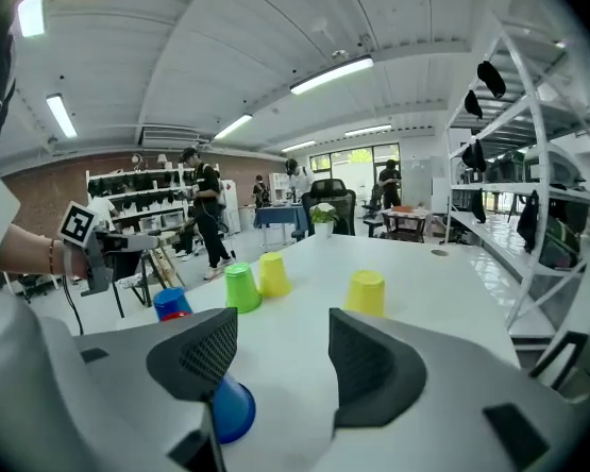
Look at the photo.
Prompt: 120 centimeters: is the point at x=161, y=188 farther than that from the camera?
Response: Yes

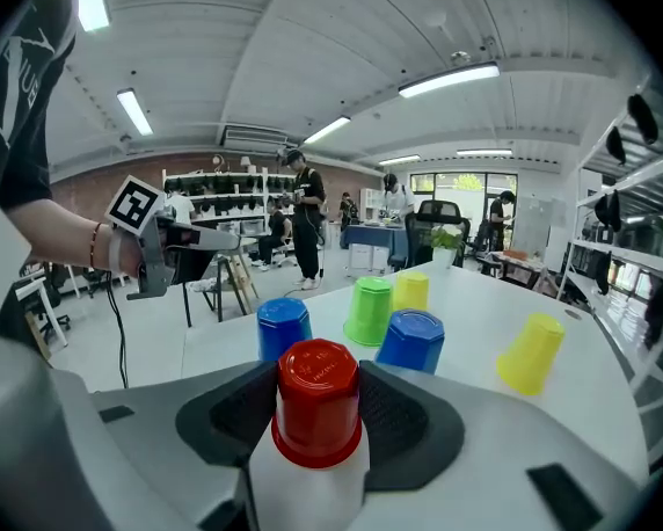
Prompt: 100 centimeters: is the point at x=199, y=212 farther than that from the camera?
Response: Yes

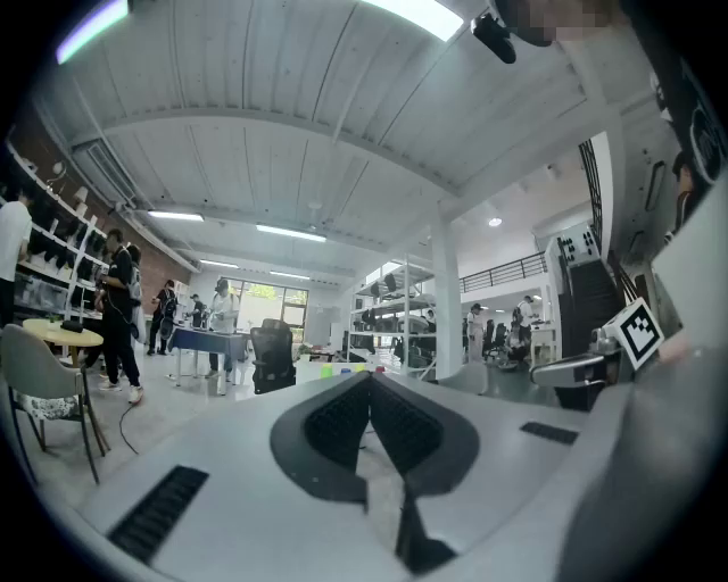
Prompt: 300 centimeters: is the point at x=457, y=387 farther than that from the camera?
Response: No

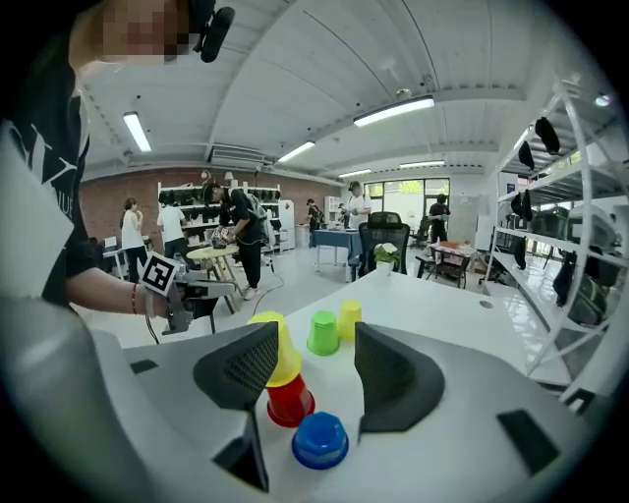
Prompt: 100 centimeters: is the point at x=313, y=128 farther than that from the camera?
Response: Yes

